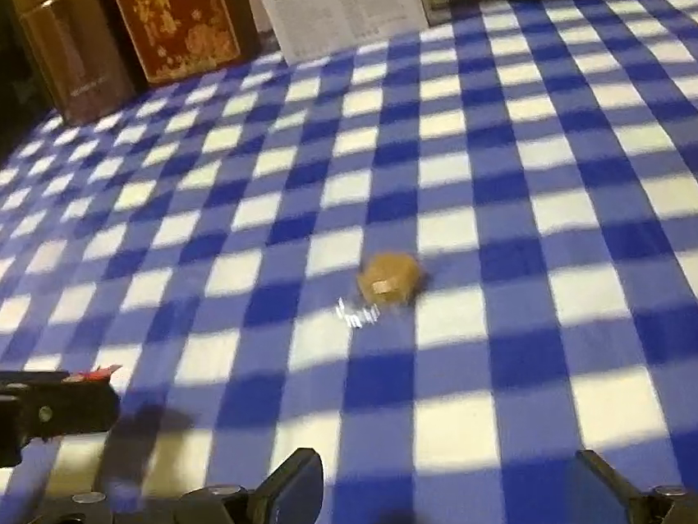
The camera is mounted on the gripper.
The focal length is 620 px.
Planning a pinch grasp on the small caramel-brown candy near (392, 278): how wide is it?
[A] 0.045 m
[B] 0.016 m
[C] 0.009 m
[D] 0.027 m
D
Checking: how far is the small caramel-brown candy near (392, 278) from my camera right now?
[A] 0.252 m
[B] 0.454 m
A
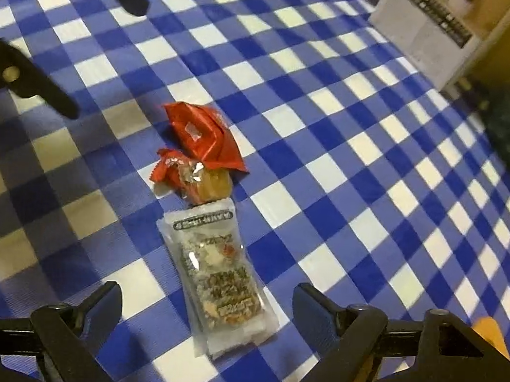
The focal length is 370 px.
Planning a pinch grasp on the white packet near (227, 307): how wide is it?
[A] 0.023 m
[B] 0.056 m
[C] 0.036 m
C
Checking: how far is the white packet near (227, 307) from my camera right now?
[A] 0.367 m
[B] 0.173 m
B
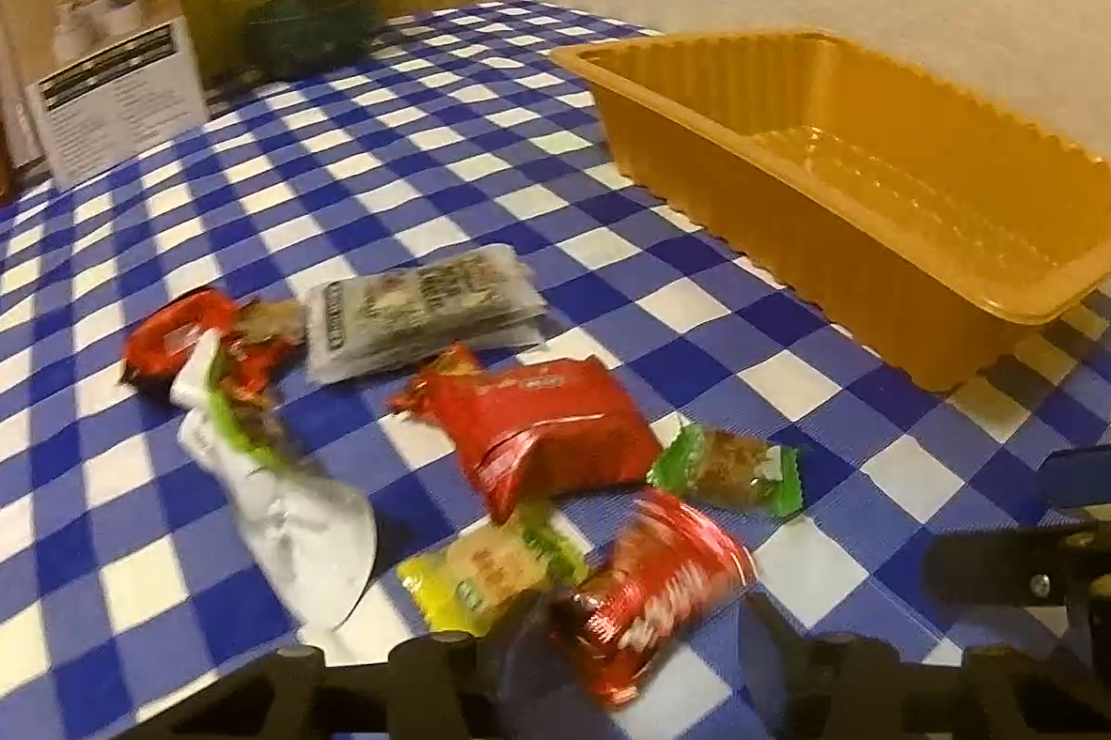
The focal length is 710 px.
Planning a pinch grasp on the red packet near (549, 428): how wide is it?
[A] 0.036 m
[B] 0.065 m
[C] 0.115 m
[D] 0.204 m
A
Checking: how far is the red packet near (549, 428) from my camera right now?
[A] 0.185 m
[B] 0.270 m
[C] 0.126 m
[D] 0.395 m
A
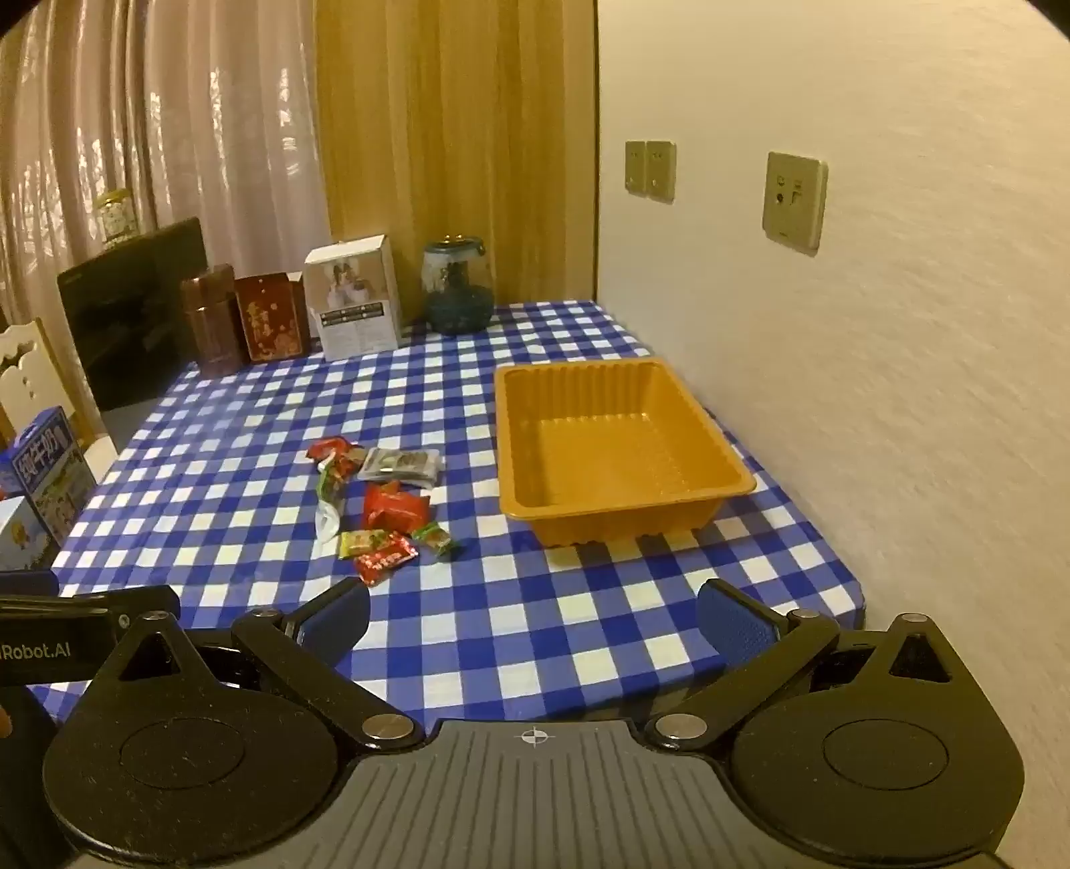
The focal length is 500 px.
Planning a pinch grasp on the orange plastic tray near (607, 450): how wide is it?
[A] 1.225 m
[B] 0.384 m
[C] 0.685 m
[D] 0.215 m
D
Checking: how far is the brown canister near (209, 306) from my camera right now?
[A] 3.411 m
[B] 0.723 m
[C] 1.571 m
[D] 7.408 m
B
